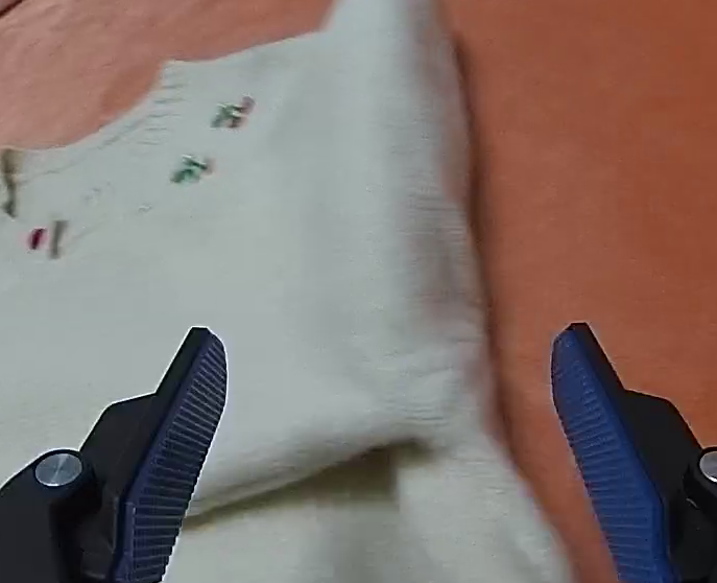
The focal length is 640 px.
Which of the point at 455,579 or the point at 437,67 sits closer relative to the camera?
the point at 455,579

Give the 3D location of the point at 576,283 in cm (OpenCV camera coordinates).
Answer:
(6.2, -0.1, 17.6)

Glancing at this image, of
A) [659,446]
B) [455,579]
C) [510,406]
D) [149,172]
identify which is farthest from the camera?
[149,172]

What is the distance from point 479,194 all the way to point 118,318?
14.6 cm

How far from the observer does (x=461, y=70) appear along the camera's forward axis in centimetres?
24.2

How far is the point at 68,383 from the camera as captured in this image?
236mm

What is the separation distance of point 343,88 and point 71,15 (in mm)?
441

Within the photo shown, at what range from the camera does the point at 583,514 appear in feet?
0.469

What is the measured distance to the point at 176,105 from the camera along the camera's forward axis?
0.985 ft

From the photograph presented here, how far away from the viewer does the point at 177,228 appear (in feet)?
0.834

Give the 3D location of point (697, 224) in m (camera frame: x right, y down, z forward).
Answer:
(0.097, -0.016, 0.165)

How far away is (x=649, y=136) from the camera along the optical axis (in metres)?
0.187

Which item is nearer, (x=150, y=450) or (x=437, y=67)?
(x=150, y=450)

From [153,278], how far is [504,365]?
142mm

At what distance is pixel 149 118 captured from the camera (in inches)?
12.13

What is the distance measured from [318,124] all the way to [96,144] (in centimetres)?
16.4

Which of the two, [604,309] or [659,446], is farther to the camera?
[604,309]

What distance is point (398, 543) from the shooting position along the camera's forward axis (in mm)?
150

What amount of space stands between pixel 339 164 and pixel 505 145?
0.058 m

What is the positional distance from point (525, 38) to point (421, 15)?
44mm

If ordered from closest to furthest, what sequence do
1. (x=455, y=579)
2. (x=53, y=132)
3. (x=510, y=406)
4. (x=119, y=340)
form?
(x=455, y=579) → (x=510, y=406) → (x=119, y=340) → (x=53, y=132)

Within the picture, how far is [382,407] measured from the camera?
0.158 meters

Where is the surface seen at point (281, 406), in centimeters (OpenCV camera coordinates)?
(-2.1, 3.1, 17.2)
